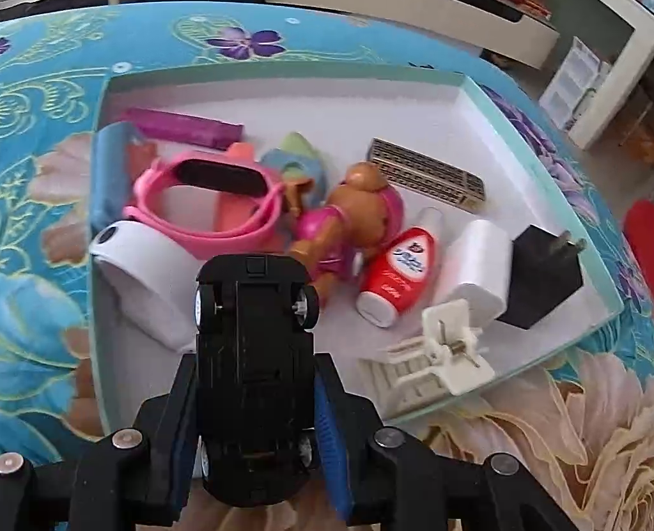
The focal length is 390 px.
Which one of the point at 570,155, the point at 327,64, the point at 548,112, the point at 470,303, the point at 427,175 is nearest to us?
the point at 470,303

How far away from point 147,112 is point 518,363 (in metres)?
0.267

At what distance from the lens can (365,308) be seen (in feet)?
0.596

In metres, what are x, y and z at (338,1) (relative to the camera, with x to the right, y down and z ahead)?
(0.081, -0.898, 1.128)

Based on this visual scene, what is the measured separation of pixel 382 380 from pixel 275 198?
0.094 m

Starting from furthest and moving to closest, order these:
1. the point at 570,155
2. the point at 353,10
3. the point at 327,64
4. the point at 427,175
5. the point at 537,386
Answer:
the point at 353,10 → the point at 570,155 → the point at 327,64 → the point at 427,175 → the point at 537,386

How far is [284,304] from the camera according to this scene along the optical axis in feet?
0.380

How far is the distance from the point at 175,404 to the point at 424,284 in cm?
13.4

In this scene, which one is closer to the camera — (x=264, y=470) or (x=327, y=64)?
(x=264, y=470)

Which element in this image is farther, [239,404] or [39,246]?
[39,246]

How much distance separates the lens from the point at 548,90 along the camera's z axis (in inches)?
57.20

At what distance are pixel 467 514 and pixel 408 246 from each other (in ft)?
0.450

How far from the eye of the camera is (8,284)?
0.475 feet

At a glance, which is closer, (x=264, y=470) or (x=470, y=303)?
(x=264, y=470)

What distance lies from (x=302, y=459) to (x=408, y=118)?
10.17 inches

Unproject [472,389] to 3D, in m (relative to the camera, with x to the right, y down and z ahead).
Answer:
(0.055, 0.045, 0.133)

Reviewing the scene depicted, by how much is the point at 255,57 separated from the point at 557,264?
266 mm

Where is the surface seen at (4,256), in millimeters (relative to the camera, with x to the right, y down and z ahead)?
(-164, -5, 151)

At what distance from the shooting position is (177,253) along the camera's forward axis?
5.06 inches

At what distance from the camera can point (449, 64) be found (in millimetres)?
371

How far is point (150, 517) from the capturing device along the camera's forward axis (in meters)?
0.058

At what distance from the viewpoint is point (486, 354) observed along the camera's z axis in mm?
194

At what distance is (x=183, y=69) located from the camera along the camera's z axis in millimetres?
218
